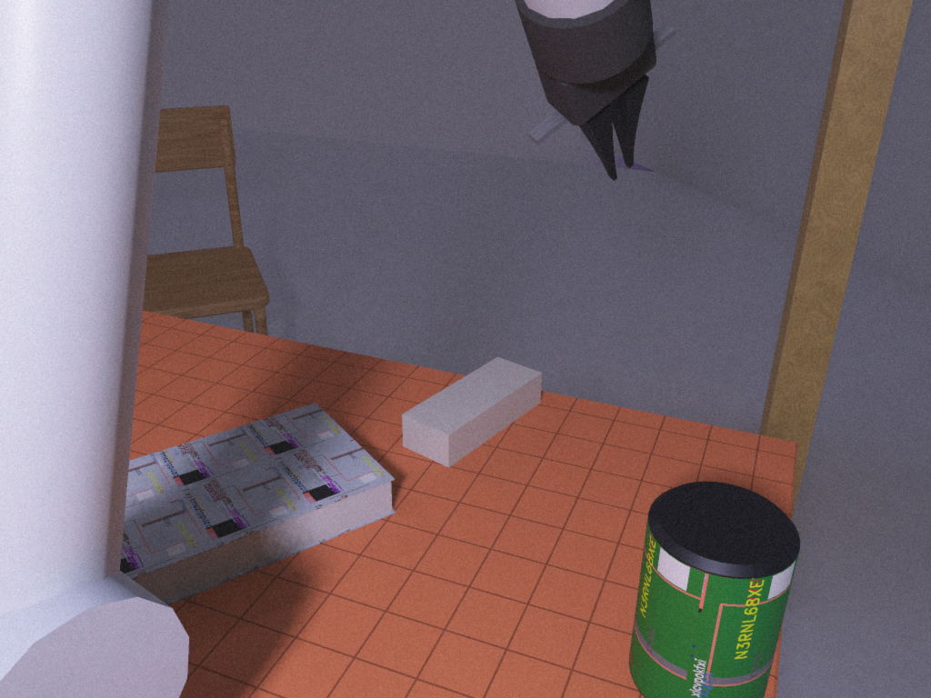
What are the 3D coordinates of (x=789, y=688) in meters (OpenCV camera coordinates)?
(0.609, 0.638, 1.548)

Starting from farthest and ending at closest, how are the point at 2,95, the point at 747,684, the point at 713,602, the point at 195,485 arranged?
the point at 195,485 > the point at 747,684 > the point at 713,602 > the point at 2,95

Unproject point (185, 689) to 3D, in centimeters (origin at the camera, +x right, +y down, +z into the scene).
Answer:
(-15.4, 18.7, 45.4)

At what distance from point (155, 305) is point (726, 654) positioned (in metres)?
1.812

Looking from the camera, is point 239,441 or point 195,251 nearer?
point 239,441

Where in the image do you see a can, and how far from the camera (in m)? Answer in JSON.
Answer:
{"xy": [711, 593], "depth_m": 0.391}

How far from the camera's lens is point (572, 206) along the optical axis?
4.292 meters

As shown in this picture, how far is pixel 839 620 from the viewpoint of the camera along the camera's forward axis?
170.4 centimetres

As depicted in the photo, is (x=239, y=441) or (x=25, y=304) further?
(x=239, y=441)

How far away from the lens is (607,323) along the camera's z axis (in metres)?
3.004

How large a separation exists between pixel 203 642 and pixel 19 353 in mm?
281

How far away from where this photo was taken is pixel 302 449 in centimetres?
61.2

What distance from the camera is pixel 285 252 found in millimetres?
3645

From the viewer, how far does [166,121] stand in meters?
2.142

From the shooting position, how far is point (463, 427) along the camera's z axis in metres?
0.644

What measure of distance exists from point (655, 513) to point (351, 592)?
0.687ft

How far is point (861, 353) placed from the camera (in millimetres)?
2804

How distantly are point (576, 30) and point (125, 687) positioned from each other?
1.239 ft
